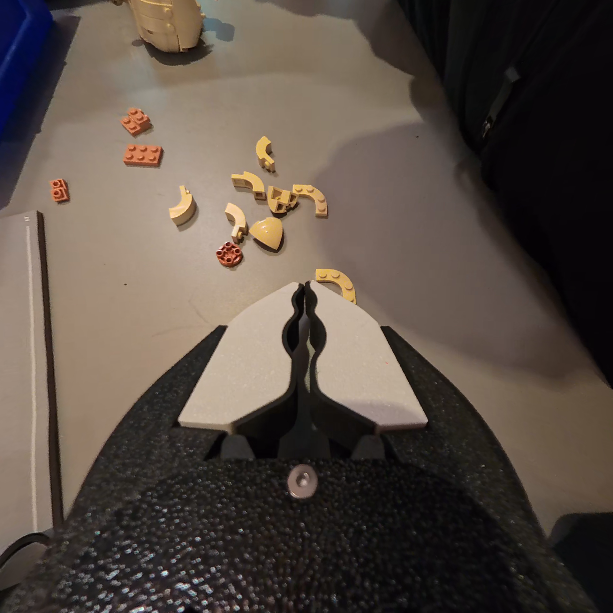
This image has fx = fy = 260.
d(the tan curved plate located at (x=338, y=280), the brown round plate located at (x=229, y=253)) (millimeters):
73
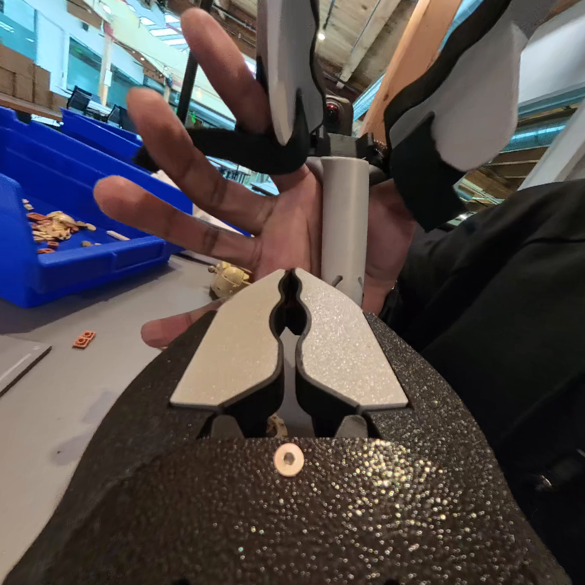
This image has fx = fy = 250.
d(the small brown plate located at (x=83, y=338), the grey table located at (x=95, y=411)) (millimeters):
64
